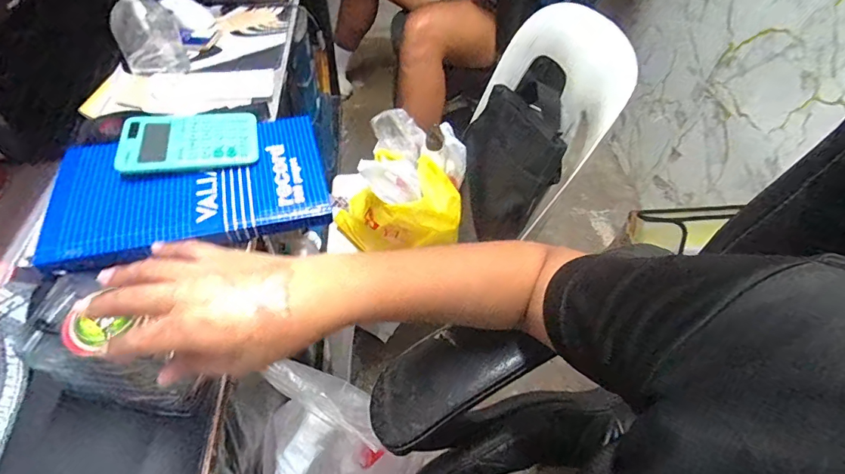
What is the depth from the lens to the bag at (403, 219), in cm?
80.2
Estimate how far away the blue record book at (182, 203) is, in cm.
51.7
